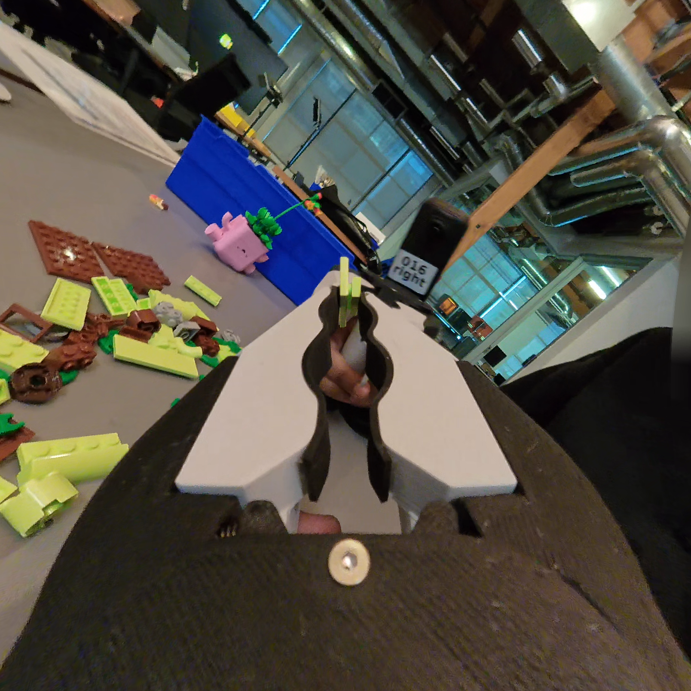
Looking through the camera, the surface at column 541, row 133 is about 3494 mm away.
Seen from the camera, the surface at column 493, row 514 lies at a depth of 61 mm.
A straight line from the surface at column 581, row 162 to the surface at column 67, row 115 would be 3338 mm long.
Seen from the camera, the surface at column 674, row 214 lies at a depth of 2299 mm.
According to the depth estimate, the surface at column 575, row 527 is 59 mm from the camera.
